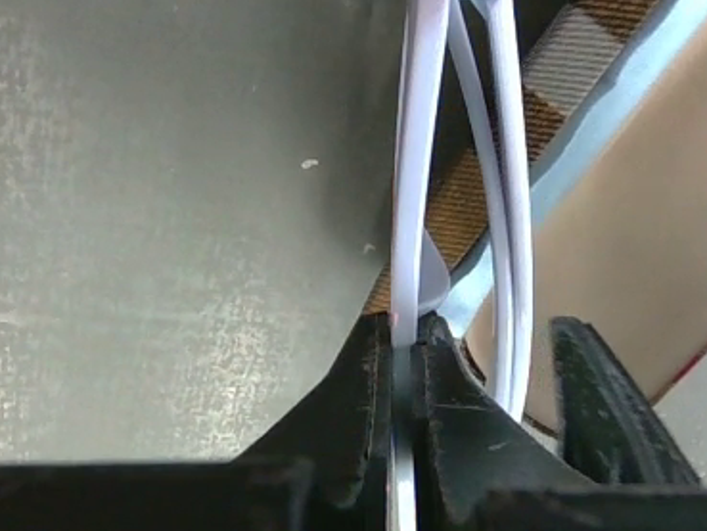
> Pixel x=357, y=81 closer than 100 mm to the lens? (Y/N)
N.
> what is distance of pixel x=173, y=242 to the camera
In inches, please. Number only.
7.3
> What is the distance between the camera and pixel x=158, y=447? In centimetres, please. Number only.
23.2
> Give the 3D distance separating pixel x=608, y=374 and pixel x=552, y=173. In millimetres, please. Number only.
54
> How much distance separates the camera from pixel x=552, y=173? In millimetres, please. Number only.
153
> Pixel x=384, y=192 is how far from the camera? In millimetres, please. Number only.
197
